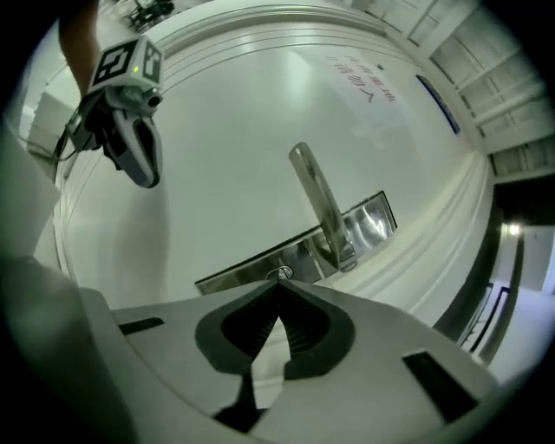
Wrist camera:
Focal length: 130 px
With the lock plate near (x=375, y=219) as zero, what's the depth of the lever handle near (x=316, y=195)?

-59 mm.

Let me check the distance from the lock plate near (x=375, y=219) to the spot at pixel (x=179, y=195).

305 mm.

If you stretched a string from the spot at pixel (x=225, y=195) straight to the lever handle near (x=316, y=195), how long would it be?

131 mm.

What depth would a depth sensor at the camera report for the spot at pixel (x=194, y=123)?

177 mm.

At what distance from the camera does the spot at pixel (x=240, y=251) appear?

177 mm.

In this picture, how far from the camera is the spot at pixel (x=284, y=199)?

180 mm.

